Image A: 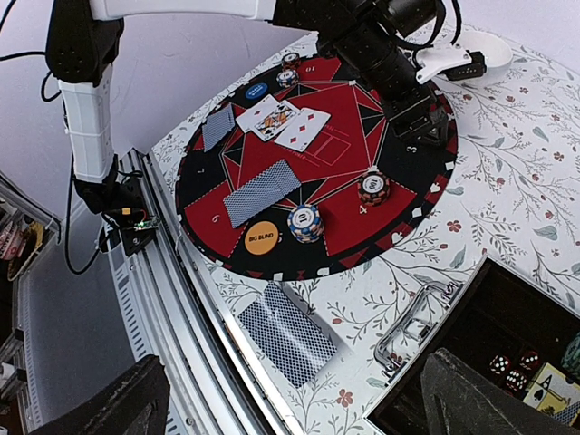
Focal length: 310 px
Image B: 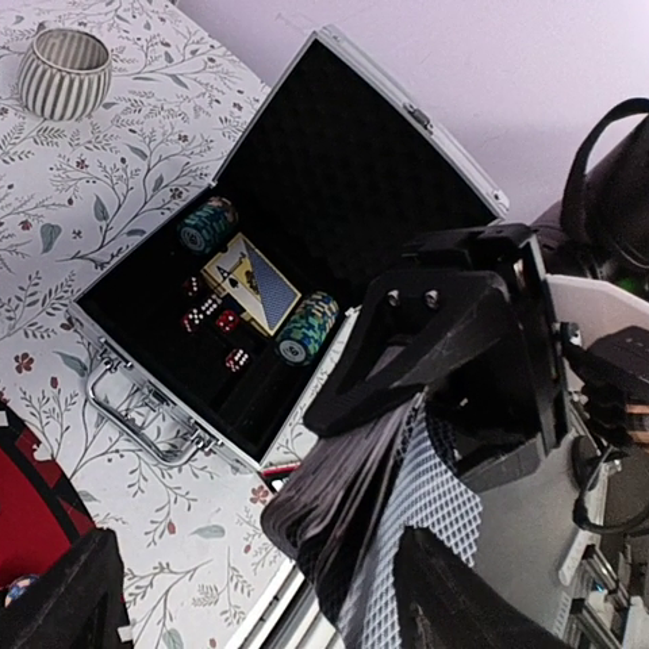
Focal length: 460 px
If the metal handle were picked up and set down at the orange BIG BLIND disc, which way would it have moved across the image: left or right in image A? left
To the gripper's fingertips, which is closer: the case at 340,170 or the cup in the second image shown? case
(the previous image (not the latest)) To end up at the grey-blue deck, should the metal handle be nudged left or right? left
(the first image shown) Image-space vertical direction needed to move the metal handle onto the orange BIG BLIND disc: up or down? up
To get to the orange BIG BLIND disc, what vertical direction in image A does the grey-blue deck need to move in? up
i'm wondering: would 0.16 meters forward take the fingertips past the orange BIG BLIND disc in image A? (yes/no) No
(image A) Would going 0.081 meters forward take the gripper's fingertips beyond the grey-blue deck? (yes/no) No
